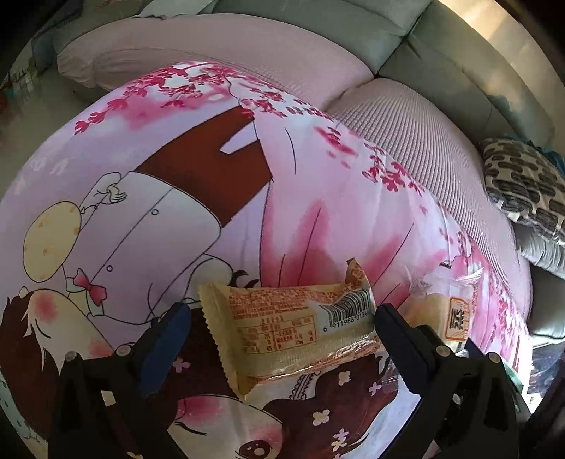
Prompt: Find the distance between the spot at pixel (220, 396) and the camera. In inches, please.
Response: 3.9

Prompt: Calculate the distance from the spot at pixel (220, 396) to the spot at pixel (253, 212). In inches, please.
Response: 4.5

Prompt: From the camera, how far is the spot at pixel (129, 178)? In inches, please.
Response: 4.6

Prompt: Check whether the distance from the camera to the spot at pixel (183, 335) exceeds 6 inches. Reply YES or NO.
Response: NO.

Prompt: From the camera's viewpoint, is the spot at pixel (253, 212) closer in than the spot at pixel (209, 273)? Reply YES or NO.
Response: NO.

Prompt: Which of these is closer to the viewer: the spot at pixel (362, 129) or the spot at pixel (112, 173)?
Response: spot at pixel (112, 173)

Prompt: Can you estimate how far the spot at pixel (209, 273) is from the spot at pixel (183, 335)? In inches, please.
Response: 1.5

